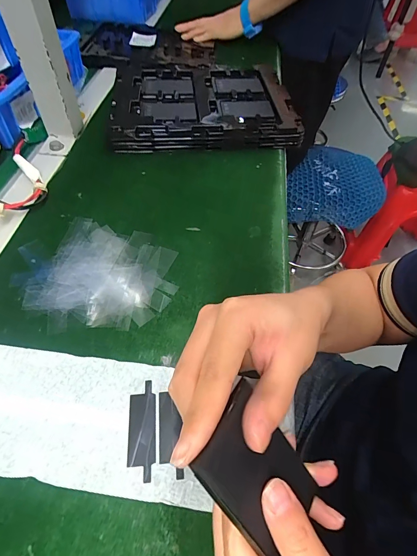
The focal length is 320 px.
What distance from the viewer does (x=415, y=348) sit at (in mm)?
286

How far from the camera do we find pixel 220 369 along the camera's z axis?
0.495 feet

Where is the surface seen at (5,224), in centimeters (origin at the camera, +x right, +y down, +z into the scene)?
(-22.5, -5.9, 35.0)

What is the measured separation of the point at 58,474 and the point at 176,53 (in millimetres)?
742

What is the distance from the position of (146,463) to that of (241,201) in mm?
292

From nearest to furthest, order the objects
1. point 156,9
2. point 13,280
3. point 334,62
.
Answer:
point 13,280 → point 334,62 → point 156,9

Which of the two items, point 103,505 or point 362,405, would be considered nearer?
point 103,505

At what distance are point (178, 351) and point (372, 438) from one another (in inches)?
8.44

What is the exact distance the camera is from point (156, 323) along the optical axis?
11.36 inches

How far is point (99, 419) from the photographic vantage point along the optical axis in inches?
9.42

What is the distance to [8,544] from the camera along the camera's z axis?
0.196 metres

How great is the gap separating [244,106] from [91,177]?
0.253m

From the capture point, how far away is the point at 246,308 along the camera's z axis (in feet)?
0.561

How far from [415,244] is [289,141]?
116.2 cm

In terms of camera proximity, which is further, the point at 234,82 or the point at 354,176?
the point at 354,176

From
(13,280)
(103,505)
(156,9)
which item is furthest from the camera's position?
(156,9)

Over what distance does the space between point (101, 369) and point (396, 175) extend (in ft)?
3.391

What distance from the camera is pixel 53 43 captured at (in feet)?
1.220

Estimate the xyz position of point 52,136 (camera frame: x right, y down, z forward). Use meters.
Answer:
(-0.221, -0.200, 0.447)

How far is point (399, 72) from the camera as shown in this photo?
2.156 metres

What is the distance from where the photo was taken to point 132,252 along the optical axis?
0.334 m

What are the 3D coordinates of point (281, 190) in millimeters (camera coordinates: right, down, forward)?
(94, -111, 403)

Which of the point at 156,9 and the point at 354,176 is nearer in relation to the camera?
the point at 156,9
